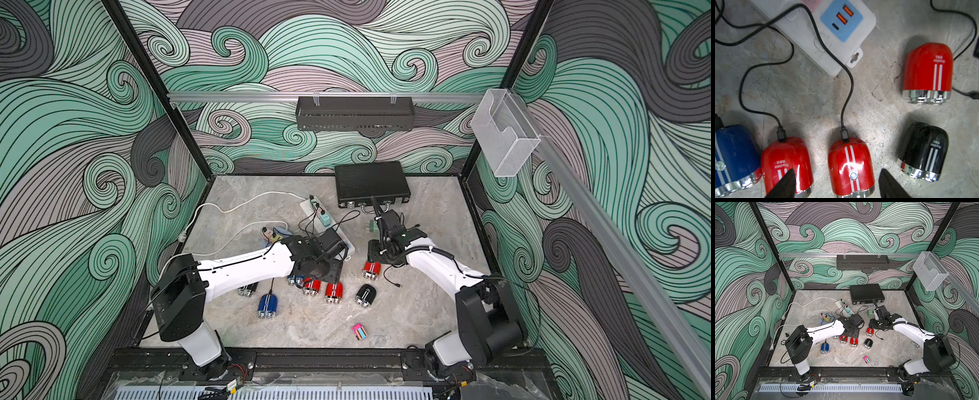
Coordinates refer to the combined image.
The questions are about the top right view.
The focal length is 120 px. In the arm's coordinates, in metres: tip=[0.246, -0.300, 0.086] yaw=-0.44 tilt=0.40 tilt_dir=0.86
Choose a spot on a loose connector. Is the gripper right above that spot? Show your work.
Loose connector: at (977, 95)
Where the gripper would land: (831, 137)
Error right in the image ≈ 0.220 m
Error up in the image ≈ 0.052 m
Image right, in the arm's axes = (cos(yaw), sin(yaw)) = (cos(-0.44), sin(-0.44)) = (0.905, -0.426)
Image up, in the arm's axes = (-sin(yaw), cos(yaw)) = (0.426, 0.905)
Move = error right × image right + error up × image up = 0.220 × (0.905, -0.426) + 0.052 × (0.426, 0.905) = (0.221, -0.047) m
Target = tip + move = (0.246, -0.300) + (0.221, -0.047) = (0.467, -0.347) m
Distance to move = √(0.221² + (-0.047)²) = 0.226 m
Lined up (within 0.02 m)? 0.226 ≥ 0.02, so no
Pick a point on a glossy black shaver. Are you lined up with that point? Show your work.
Glossy black shaver: at (924, 149)
Where the gripper would land: (831, 137)
Error right in the image ≈ 0.115 m
Error up in the image ≈ -0.010 m
Image right, in the arm's axes = (cos(yaw), sin(yaw)) = (cos(-0.44), sin(-0.44)) = (0.905, -0.426)
Image up, in the arm's axes = (-sin(yaw), cos(yaw)) = (0.426, 0.905)
Move = error right × image right + error up × image up = 0.115 × (0.905, -0.426) + (-0.010) × (0.426, 0.905) = (0.100, -0.058) m
Target = tip + move = (0.246, -0.300) + (0.100, -0.058) = (0.346, -0.358) m
Distance to move = √(0.100² + (-0.058)²) = 0.116 m
Lined up (within 0.02 m)? 0.116 ≥ 0.02, so no
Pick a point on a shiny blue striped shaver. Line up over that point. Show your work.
Shiny blue striped shaver: at (728, 159)
Where the gripper would land: (831, 137)
Error right in the image ≈ -0.111 m
Error up in the image ≈ -0.006 m
Image right, in the arm's axes = (cos(yaw), sin(yaw)) = (cos(-0.44), sin(-0.44)) = (0.905, -0.426)
Image up, in the arm's axes = (-sin(yaw), cos(yaw)) = (0.426, 0.905)
Move = error right × image right + error up × image up = -0.111 × (0.905, -0.426) + (-0.006) × (0.426, 0.905) = (-0.103, 0.042) m
Target = tip + move = (0.246, -0.300) + (-0.103, 0.042) = (0.143, -0.258) m
Distance to move = √((-0.103)² + 0.042²) = 0.111 m
Already lined up (within 0.02 m)? 0.111 ≥ 0.02, so no
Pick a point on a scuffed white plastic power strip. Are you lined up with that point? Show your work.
Scuffed white plastic power strip: at (808, 37)
Where the gripper would land: (831, 137)
Error right in the image ≈ -0.025 m
Error up in the image ≈ 0.113 m
Image right, in the arm's axes = (cos(yaw), sin(yaw)) = (cos(-0.44), sin(-0.44)) = (0.905, -0.426)
Image up, in the arm's axes = (-sin(yaw), cos(yaw)) = (0.426, 0.905)
Move = error right × image right + error up × image up = -0.025 × (0.905, -0.426) + 0.113 × (0.426, 0.905) = (0.026, 0.113) m
Target = tip + move = (0.246, -0.300) + (0.026, 0.113) = (0.272, -0.187) m
Distance to move = √(0.026² + 0.113²) = 0.116 m
Lined up (within 0.02 m)? 0.116 ≥ 0.02, so no
